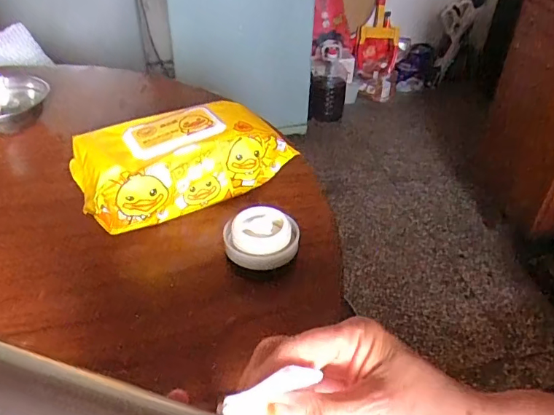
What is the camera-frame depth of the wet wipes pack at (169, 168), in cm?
50.7
